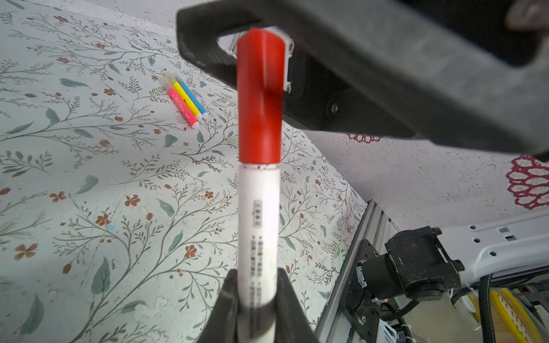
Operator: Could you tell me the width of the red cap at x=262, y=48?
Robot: It measures about 0.6 inches.
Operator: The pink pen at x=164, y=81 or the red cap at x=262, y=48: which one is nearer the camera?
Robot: That would be the red cap.
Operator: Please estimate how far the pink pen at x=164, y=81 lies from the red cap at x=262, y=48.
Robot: Estimated: 16.6 inches.
